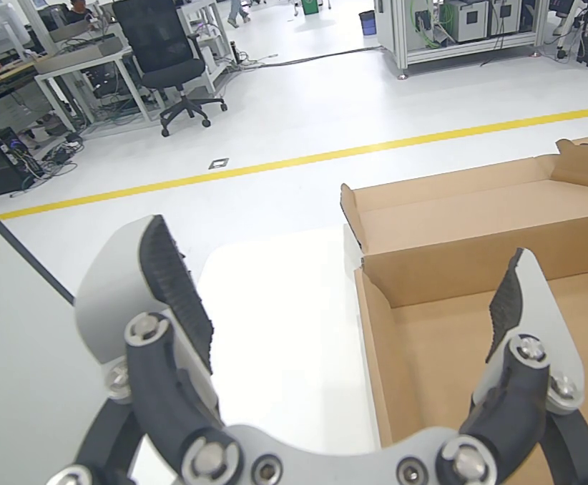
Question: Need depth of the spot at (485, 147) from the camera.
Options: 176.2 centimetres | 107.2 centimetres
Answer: 176.2 centimetres

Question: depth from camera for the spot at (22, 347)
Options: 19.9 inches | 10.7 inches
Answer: 19.9 inches

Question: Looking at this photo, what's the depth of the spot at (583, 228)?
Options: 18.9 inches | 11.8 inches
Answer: 11.8 inches

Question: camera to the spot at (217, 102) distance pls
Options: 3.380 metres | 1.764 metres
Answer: 3.380 metres

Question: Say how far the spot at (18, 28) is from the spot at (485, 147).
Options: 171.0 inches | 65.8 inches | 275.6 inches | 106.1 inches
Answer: 171.0 inches

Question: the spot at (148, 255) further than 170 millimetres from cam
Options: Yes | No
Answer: No

